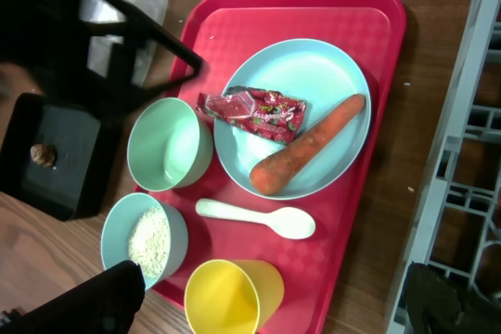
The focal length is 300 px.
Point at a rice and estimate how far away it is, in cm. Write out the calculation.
Location: (149, 235)
Opposite edges: (148, 210), (148, 277)
Size in pixels = 277 - 210 = 67 px
True size ~ 8.7 cm
Depth = focal length * true size / size in pixels = 300 * 8.7 / 67 = 39.0 cm
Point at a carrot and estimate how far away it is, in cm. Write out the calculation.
Location: (281, 165)
Opposite edges: (257, 189), (349, 97)
Size in pixels = sqrt((349 - 257)**2 + (189 - 97)**2) = 130 px
True size ~ 13.4 cm
Depth = focal length * true size / size in pixels = 300 * 13.4 / 130 = 30.9 cm
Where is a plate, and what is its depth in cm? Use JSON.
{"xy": [302, 68], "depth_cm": 35.3}
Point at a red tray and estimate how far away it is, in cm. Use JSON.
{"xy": [234, 27], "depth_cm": 41.3}
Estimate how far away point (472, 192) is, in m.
0.255
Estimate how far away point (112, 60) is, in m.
0.166
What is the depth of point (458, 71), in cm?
22.5
